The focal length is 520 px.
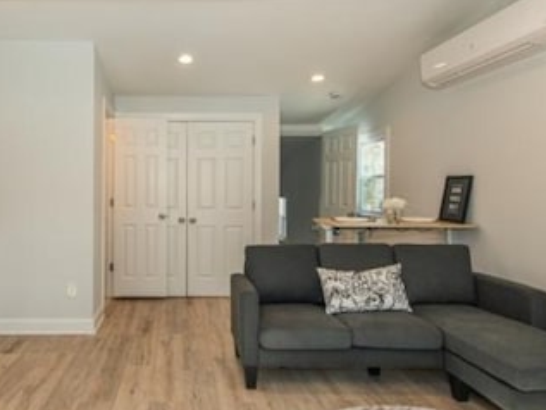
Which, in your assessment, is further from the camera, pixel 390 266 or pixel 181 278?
pixel 181 278

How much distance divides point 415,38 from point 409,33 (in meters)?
0.16

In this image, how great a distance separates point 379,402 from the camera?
3.24 m

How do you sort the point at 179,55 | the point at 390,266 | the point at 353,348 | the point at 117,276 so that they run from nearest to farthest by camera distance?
the point at 353,348 < the point at 390,266 < the point at 179,55 < the point at 117,276

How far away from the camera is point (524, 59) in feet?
12.4

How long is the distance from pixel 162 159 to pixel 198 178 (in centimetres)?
45

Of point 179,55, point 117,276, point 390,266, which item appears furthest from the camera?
point 117,276

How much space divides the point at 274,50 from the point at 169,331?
2.65 meters

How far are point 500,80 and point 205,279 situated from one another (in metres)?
3.42

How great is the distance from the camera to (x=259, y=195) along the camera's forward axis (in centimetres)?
590

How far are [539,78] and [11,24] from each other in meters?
3.70

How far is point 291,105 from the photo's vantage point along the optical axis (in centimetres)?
660

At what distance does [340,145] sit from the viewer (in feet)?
24.1

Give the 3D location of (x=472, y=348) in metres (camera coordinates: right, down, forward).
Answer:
(1.01, 0.74, 3.02)

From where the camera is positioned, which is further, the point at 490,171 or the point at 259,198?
the point at 259,198

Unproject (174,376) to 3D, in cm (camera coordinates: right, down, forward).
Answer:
(-65, 111, 339)

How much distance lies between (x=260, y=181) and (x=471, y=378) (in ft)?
10.8

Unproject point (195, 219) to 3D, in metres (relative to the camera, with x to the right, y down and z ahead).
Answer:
(-0.88, 0.16, 5.80)

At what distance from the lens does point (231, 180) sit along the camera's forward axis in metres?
5.84

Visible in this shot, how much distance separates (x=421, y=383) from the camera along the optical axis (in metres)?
3.58

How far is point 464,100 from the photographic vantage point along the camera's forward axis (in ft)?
14.9

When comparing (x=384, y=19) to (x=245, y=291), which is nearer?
(x=245, y=291)

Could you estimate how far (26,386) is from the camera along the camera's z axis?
9.95ft
